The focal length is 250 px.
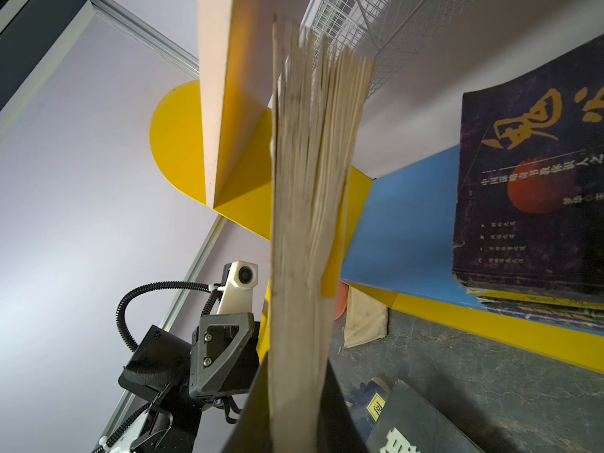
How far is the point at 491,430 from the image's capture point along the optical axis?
310 mm

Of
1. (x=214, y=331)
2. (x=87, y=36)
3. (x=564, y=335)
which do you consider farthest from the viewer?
(x=87, y=36)

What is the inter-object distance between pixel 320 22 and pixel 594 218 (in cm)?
46.1

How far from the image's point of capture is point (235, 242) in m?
0.748

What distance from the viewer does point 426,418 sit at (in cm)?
32.8

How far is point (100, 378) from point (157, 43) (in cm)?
84.7

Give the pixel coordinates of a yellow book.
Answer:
(303,235)

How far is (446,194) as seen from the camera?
330 millimetres

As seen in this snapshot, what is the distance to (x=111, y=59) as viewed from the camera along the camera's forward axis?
673 millimetres

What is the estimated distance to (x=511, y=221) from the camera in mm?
178

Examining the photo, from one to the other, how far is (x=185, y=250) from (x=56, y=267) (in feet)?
0.986

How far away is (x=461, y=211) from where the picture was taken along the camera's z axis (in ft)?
0.678

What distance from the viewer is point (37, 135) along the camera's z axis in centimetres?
60.9

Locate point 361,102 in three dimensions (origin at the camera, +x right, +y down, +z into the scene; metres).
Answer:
(0.016, -0.032, 0.070)

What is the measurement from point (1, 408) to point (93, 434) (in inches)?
7.97

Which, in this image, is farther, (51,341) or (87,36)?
(87,36)

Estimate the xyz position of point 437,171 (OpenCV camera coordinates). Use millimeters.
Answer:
(190, -73, 364)

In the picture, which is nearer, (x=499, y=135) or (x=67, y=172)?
(x=499, y=135)
